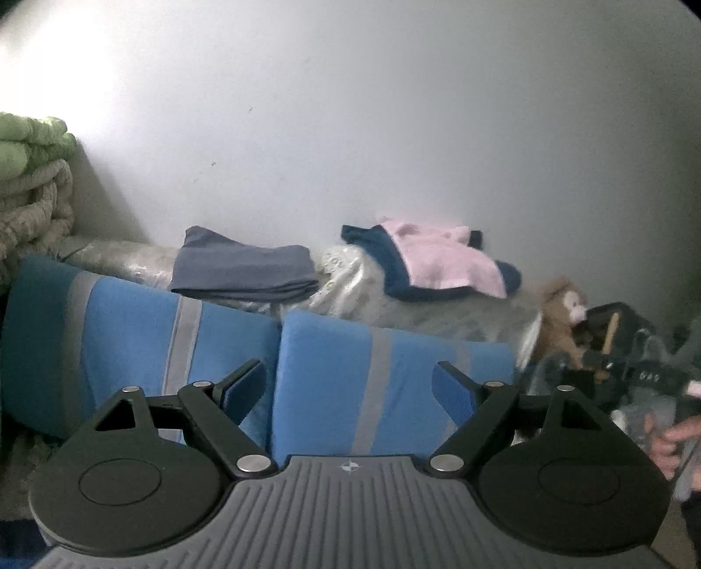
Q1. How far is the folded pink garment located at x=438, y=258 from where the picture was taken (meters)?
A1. 0.692

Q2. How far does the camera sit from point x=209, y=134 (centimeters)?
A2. 67.4

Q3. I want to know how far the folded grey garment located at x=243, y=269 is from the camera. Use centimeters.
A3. 62.5

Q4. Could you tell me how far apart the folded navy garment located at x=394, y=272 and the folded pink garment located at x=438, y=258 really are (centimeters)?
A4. 10.4

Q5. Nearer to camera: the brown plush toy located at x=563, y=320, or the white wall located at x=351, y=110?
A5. white wall

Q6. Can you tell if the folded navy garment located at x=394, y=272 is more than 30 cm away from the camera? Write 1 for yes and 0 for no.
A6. 1

